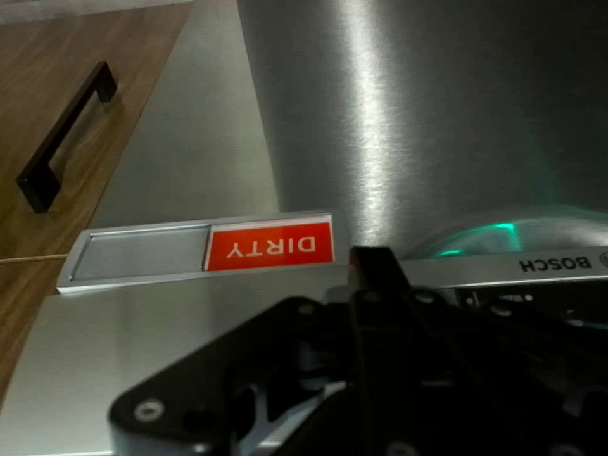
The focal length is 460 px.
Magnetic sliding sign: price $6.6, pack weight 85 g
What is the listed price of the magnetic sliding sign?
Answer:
The listed price is $6.6.
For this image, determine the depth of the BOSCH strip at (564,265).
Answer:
~0.245 m
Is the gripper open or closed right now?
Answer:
The gripper looks closed.
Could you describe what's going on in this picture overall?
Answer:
A black gripper is held close to a brushed-metal appliance, with a sliding sign and a brand name that both appear upside down. A wooden cabinet front with a black handle is off to the left, and a green glow shows on the right.
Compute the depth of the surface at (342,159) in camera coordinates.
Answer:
~0.358 m
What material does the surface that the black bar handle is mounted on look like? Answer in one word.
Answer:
Wood
